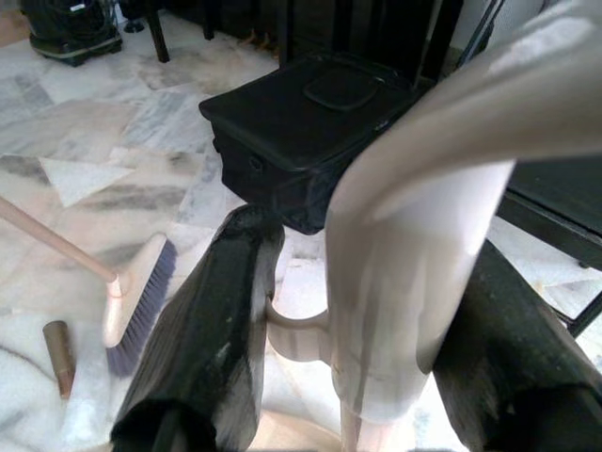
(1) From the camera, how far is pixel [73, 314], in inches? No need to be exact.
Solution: 33 inches
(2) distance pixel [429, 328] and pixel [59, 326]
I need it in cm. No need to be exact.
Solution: 90 centimetres
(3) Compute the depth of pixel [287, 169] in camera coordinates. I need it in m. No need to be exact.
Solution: 0.78 metres
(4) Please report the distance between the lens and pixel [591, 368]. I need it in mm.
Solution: 71 millimetres
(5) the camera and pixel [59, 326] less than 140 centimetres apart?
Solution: Yes
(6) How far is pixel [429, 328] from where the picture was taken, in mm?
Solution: 65 millimetres
